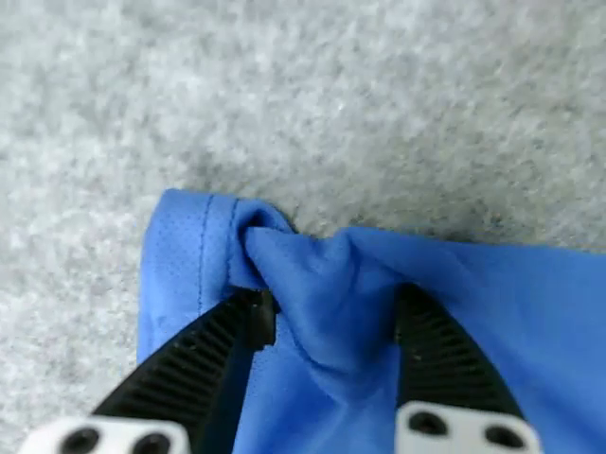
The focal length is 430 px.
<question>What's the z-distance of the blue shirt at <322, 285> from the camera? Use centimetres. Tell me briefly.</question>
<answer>The depth of the blue shirt at <322, 285> is 10.7 cm.</answer>
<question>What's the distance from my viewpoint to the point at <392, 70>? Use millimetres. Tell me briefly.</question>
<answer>The camera is separated from the point at <392, 70> by 96 mm.</answer>
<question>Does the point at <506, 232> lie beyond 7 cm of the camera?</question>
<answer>yes</answer>
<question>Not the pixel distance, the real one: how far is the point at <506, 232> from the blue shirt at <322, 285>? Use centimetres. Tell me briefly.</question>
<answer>The distance from the point at <506, 232> to the blue shirt at <322, 285> is 4.9 cm.</answer>
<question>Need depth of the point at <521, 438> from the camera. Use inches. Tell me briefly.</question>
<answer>The point at <521, 438> sits 2.8 in from the camera.</answer>
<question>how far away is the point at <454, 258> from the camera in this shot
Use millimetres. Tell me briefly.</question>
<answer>The camera is separated from the point at <454, 258> by 109 mm.</answer>
